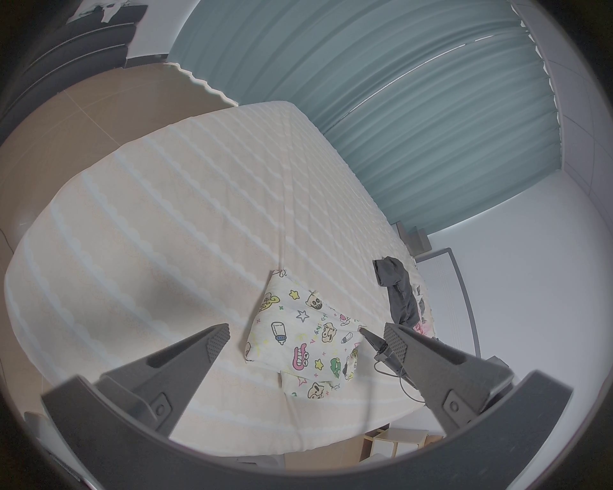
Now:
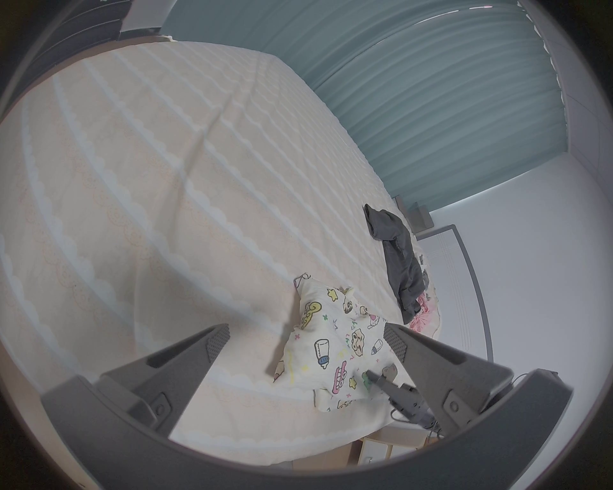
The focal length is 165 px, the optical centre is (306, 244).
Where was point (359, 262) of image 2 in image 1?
[371, 313]
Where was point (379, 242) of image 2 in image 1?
[385, 288]
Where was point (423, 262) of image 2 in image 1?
[420, 291]
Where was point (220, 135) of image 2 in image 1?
[289, 256]
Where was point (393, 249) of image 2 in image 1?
[395, 291]
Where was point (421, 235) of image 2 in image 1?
[420, 258]
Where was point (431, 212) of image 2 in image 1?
[429, 236]
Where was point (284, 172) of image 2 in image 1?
[327, 267]
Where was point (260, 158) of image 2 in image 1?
[313, 264]
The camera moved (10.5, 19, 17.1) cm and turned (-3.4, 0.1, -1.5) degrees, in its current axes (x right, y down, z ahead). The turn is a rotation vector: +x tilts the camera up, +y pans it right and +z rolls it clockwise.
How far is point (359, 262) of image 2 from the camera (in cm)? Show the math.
Same point in image 1: (371, 313)
Lens distortion: too large to triangulate
Depth by eye ≈ 43.5 cm
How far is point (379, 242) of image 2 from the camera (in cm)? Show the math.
Same point in image 1: (385, 288)
Lens distortion: too large to triangulate
Depth by eye ≈ 62.4 cm
